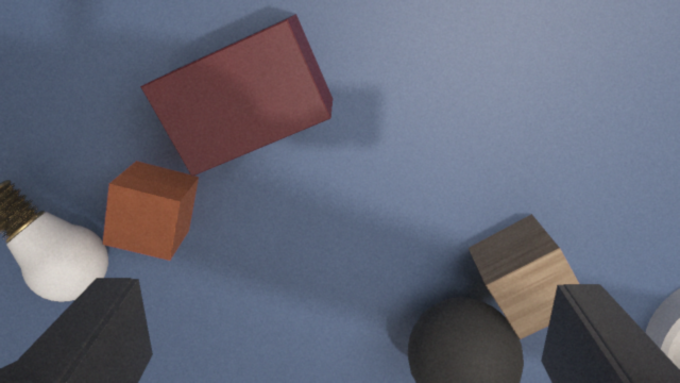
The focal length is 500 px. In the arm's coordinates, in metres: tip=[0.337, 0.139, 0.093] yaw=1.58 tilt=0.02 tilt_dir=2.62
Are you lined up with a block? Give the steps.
Block: at (241, 96)
Where the gripper would land: (344, 132)
Offset right in the picture ≈ -0.048 m
Offset up in the picture ≈ 0.029 m
Picture right, in the arm's axes = (cos(yaw), sin(yaw)) = (cos(1.58), sin(1.58)) = (-0.009, 1.000)
Picture up, in the arm's axes = (-sin(yaw), cos(yaw)) = (-1.000, -0.009)
Move = offset right * picture right + offset up * picture up = -0.048 * (-0.009, 1.000) + 0.029 * (-1.000, -0.009) = (-0.029, -0.048) m
Goal = tip + move = (0.337, 0.139) + (-0.029, -0.048) = (0.308, 0.091) m
Length of the move = sqrt((-0.029)^2 + (-0.048)^2) = 0.056 m
Lined up (within 0.02 m)? 0.056 >= 0.02, so no
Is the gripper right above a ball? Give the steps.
Ball: at (464, 345)
Where the gripper would land: (344, 132)
Offset right in the picture ≈ 0.065 m
Offset up in the picture ≈ -0.103 m
Picture right, in the arm's axes = (cos(yaw), sin(yaw)) = (cos(1.58), sin(1.58)) = (-0.009, 1.000)
Picture up, in the arm's axes = (-sin(yaw), cos(yaw)) = (-1.000, -0.009)
Move = offset right * picture right + offset up * picture up = 0.065 * (-0.009, 1.000) + (-0.103) * (-1.000, -0.009) = (0.102, 0.066) m
Goal = tip + move = (0.337, 0.139) + (0.102, 0.066) = (0.439, 0.205) m
Length of the move = sqrt(0.102^2 + 0.066^2) = 0.121 m
Lined up (within 0.02 m)? 0.121 >= 0.02, so no
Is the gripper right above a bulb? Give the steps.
Bulb: at (50, 248)
Where the gripper would land: (344, 132)
Offset right in the picture ≈ -0.159 m
Offset up in the picture ≈ -0.056 m
Picture right, in the arm's axes = (cos(yaw), sin(yaw)) = (cos(1.58), sin(1.58)) = (-0.009, 1.000)
Picture up, in the arm's axes = (-sin(yaw), cos(yaw)) = (-1.000, -0.009)
Move = offset right * picture right + offset up * picture up = -0.159 * (-0.009, 1.000) + (-0.056) * (-1.000, -0.009) = (0.057, -0.158) m
Goal = tip + move = (0.337, 0.139) + (0.057, -0.158) = (0.394, -0.019) m
Length of the move = sqrt(0.057^2 + (-0.158)^2) = 0.168 m
Lined up (within 0.02 m)? 0.168 >= 0.02, so no
